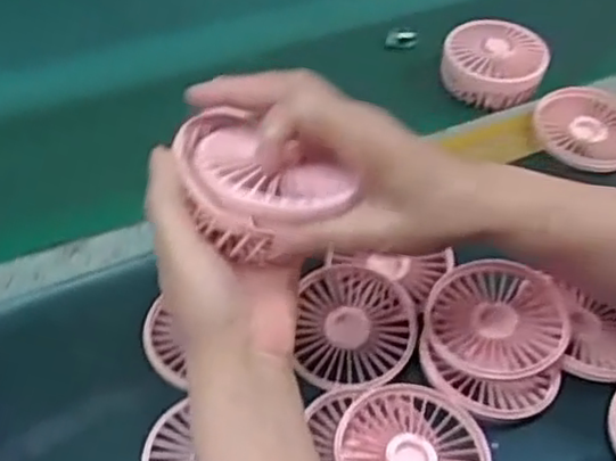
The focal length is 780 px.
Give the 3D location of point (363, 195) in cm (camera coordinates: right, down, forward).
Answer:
(2.8, -1.8, 39.4)

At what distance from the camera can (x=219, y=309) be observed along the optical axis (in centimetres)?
37.5

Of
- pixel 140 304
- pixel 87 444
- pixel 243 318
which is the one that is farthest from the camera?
pixel 140 304

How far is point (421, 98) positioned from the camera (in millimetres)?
726

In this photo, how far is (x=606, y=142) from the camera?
65.3 centimetres

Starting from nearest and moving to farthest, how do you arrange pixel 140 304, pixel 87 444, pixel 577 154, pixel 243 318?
pixel 243 318
pixel 87 444
pixel 140 304
pixel 577 154

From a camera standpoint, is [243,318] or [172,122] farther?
[172,122]

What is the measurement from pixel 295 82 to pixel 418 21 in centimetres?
42.0

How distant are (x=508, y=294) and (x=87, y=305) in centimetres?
28.7

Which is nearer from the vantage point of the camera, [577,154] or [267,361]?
[267,361]

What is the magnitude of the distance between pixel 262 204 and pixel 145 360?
0.180 meters

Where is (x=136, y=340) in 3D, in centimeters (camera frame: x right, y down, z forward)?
(-11.4, 7.3, 51.0)

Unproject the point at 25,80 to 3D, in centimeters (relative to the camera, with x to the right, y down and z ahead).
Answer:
(-26.1, -13.9, 69.8)

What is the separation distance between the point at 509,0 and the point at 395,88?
19.8 cm

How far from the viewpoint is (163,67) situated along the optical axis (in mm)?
740

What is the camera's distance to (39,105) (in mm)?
689

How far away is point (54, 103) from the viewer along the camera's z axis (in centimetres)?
69.4

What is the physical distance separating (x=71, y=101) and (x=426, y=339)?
39.3 cm

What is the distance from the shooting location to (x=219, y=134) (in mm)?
420

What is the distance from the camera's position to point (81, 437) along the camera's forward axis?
0.476 m

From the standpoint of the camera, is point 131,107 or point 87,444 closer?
point 87,444

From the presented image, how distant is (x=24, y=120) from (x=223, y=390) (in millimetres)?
420

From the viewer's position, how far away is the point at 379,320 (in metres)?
0.532
